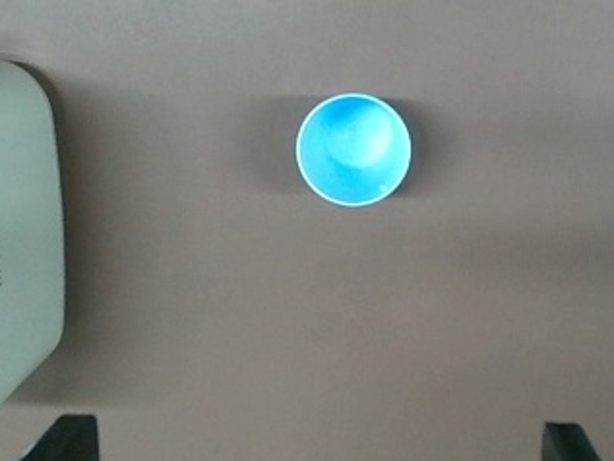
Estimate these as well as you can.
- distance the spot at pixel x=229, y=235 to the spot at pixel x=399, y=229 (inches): 5.4
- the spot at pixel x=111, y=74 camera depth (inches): 23.2
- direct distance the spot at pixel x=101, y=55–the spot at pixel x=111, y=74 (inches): 0.6
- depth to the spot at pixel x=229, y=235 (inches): 24.2
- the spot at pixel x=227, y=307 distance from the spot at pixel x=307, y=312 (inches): 2.6
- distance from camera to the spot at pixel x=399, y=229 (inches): 23.6
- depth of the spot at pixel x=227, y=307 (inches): 24.9
